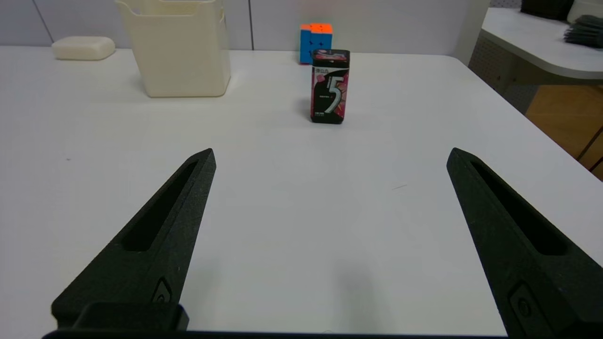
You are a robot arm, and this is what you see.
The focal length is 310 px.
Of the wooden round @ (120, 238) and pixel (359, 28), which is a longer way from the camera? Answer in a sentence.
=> I can't spot any wooden round.
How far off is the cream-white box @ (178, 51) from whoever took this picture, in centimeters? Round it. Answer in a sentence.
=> Measured from the camera, the cream-white box @ (178, 51) is 39 centimeters away.
